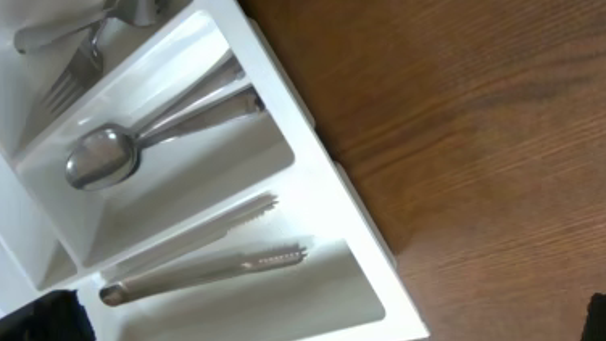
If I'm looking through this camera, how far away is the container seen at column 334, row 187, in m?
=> 0.277 meters
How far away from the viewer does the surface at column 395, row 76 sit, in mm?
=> 289 millimeters
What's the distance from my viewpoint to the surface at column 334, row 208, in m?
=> 0.282 meters
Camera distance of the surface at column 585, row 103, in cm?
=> 24.9 centimeters
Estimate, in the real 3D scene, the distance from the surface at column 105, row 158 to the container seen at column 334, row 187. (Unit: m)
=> 0.203 meters
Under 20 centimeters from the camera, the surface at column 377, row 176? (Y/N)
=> N
